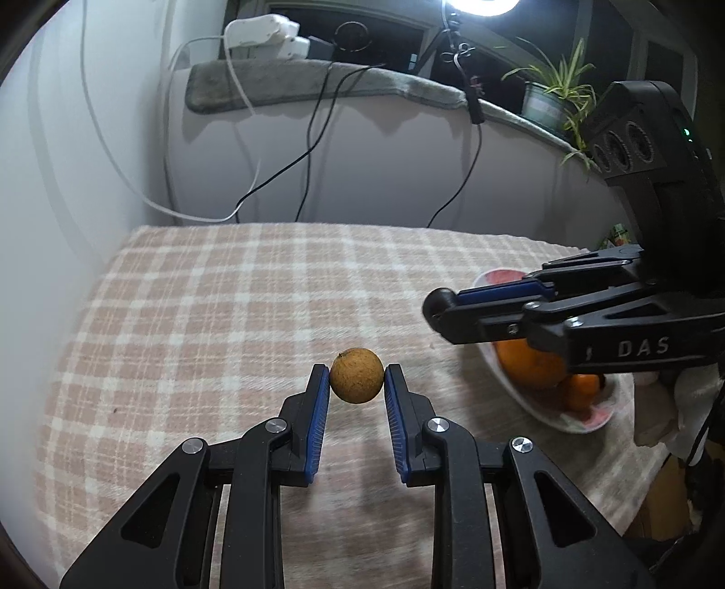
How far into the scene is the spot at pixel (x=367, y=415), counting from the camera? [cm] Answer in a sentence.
From the lens, the spot at pixel (x=367, y=415) is about 16.1 cm away.
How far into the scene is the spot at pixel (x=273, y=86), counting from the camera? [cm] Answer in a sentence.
From the lens, the spot at pixel (x=273, y=86) is about 29.1 cm away.
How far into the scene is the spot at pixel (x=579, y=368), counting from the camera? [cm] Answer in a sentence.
From the lens, the spot at pixel (x=579, y=368) is about 6.7 cm away.
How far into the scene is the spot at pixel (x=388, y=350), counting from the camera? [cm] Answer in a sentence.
From the lens, the spot at pixel (x=388, y=350) is about 20.0 cm away.
